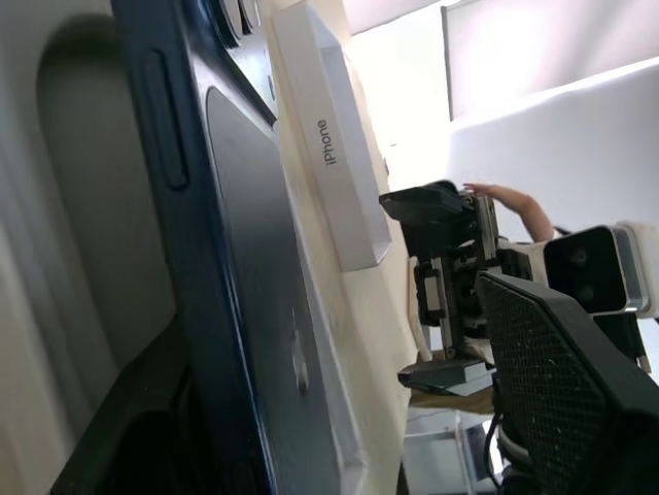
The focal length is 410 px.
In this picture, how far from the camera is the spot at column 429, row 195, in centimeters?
About 21.0 cm.

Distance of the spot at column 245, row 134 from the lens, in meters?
About 0.084 m.

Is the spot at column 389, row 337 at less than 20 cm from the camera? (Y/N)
N.

